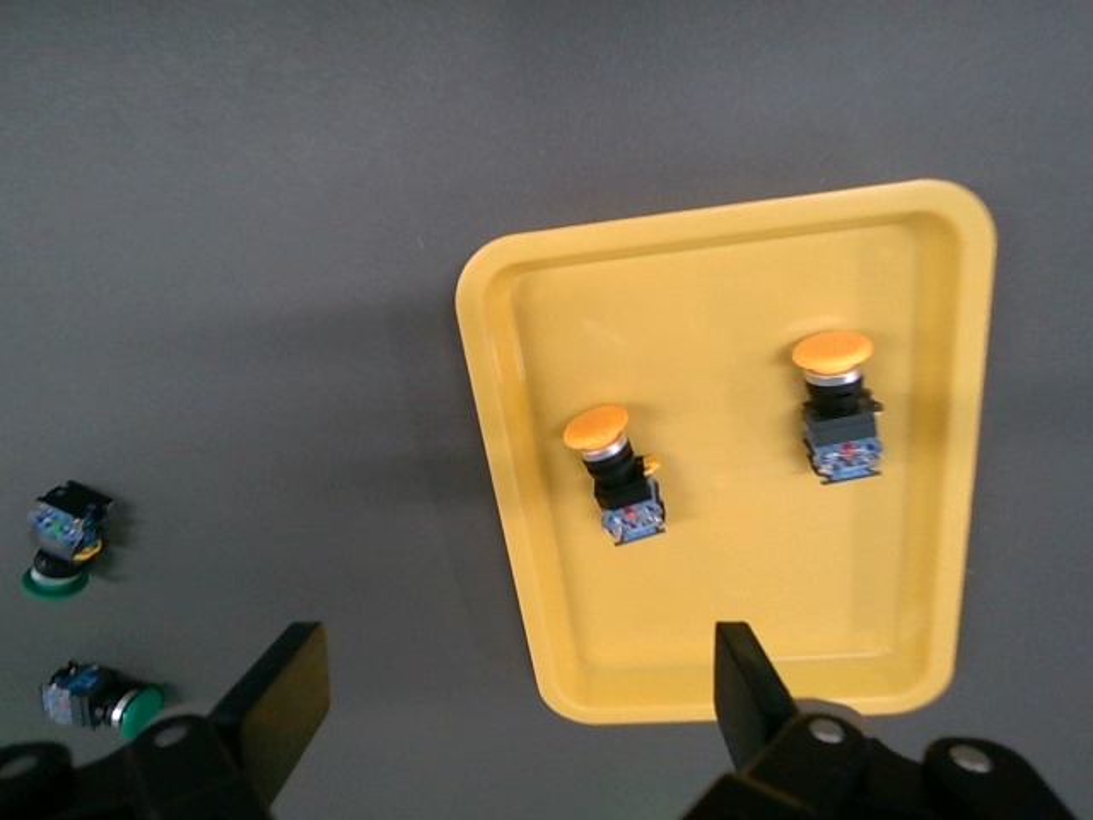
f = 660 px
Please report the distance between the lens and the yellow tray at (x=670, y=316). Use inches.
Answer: It's roughly 14.6 inches from the lens.
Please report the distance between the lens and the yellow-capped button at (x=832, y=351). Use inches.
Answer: It's roughly 13.6 inches from the lens.
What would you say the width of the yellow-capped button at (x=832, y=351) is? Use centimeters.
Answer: Around 3.9 centimeters, I'd say.
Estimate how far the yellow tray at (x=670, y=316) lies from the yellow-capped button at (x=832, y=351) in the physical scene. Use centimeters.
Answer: Straight line: 8.7 centimeters.
